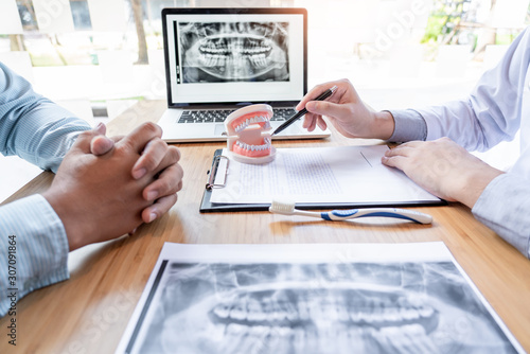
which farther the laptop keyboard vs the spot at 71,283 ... The laptop keyboard
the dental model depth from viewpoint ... 673 mm
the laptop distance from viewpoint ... 907 mm
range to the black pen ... 699 mm
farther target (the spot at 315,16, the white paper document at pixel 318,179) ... The spot at 315,16
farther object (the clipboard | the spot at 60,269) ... The clipboard
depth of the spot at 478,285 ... 439 mm
